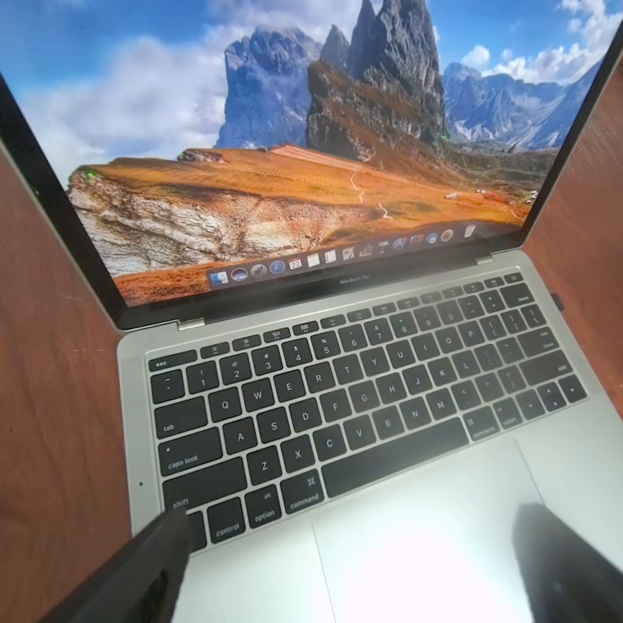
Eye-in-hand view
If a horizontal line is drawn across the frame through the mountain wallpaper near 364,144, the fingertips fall below it.
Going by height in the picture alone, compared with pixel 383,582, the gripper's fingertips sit higher.
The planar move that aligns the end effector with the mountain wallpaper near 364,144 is 5mm right and 83mm up.
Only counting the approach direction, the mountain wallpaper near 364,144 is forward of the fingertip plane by 139mm.
